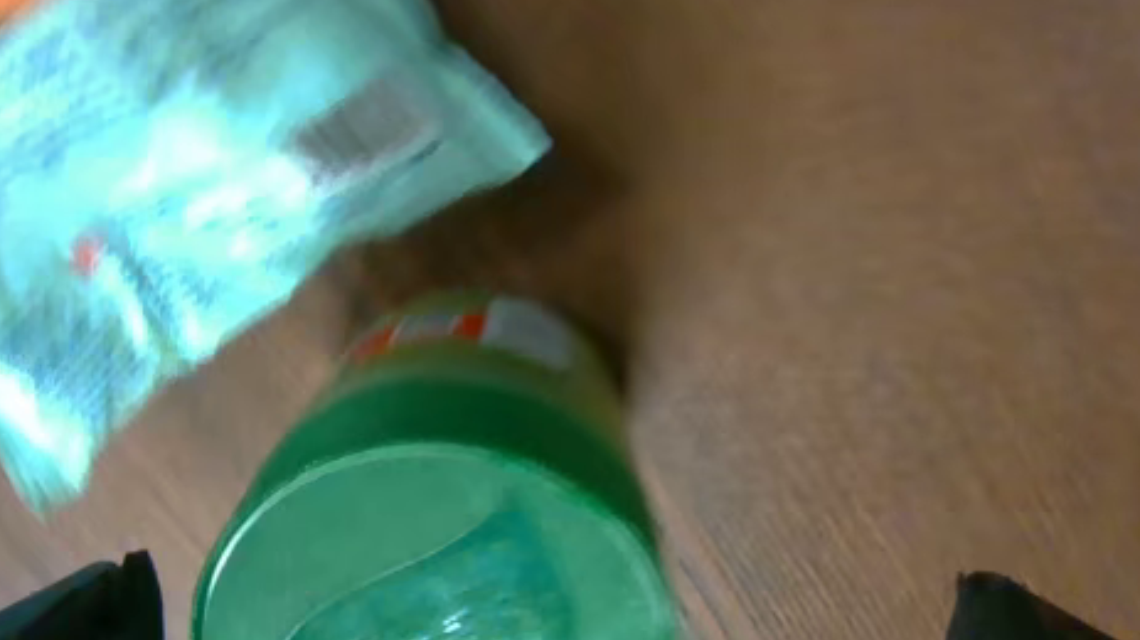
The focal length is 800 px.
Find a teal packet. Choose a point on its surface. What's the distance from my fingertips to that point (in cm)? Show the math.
Where the fingertips would meet: pixel (532, 615), depth ≈ 9.5 cm
Teal packet: pixel (124, 176), depth ≈ 13.6 cm
Ahead = object depth − fingertip depth = 13.6 − 9.5 = 4.1 cm
Right of the fingertips ≈ -7.0 cm
Down from the fingertips ≈ -6.0 cm
Total distance = √(ahead² + right² + down²) = √(4.1² + (-7.0)² + (-6.0)²) = 10.1 cm
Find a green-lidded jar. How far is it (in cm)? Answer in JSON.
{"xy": [432, 584], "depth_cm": 10.2}
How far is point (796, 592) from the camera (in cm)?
20.1
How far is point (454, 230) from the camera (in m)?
0.175
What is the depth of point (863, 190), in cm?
17.5
